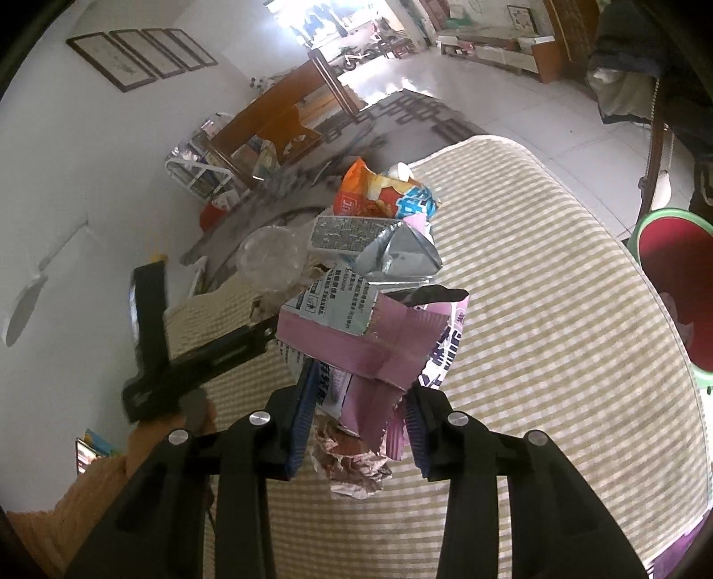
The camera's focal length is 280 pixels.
Query: quick q: the surface at x=523, y=448 farther from cam than the surface at x=578, y=340? True or false?
Result: false
Query: Which is nearest the camera out of the surface at x=317, y=198 and the surface at x=140, y=166?
Result: the surface at x=317, y=198
Query: Which is nearer to us in this shot, the surface at x=503, y=224 or the surface at x=229, y=377?
Result: the surface at x=503, y=224
Query: How far away does the surface at x=431, y=393 sit from the point where this was shot?
Result: 9.4 cm
